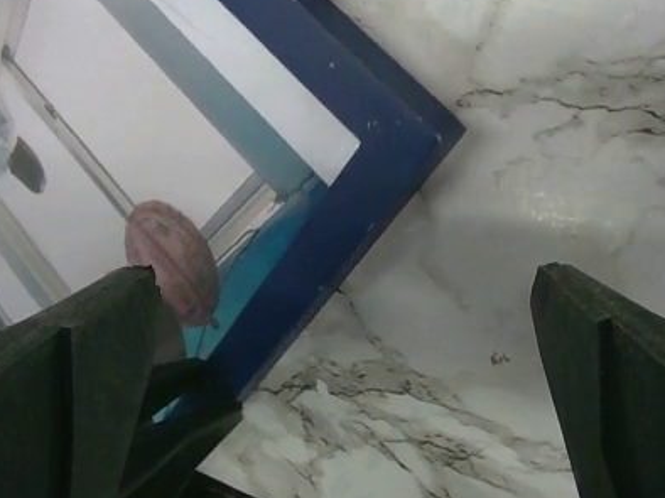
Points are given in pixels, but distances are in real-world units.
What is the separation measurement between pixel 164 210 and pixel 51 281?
11.3 cm

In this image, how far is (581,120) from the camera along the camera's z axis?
0.189 metres

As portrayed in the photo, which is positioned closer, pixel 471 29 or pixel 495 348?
pixel 471 29

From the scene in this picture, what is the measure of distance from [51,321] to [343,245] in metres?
0.137

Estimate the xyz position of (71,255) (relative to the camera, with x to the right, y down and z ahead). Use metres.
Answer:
(-0.136, 0.003, 0.356)

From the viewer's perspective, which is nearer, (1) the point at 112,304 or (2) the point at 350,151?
(1) the point at 112,304

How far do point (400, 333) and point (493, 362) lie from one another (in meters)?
0.037

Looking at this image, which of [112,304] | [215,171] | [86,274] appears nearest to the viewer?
[112,304]

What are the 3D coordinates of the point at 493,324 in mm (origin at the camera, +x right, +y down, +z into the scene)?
(55, 26, 227)

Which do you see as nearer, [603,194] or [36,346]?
[36,346]

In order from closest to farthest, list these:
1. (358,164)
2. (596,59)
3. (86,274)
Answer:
(596,59) < (358,164) < (86,274)

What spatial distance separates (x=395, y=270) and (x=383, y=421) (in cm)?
6.6

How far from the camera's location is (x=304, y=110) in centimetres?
24.0

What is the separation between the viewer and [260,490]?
326 mm

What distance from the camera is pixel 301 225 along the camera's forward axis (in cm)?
25.2

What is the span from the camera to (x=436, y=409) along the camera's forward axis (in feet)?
0.828

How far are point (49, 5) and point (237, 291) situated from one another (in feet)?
0.523

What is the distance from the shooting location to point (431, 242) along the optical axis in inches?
9.09

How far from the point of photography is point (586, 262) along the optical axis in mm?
202

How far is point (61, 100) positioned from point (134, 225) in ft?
0.232

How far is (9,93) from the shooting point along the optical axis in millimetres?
344

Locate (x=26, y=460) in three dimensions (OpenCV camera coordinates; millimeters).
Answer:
(-43, 29, 97)

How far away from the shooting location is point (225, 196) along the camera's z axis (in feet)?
0.911
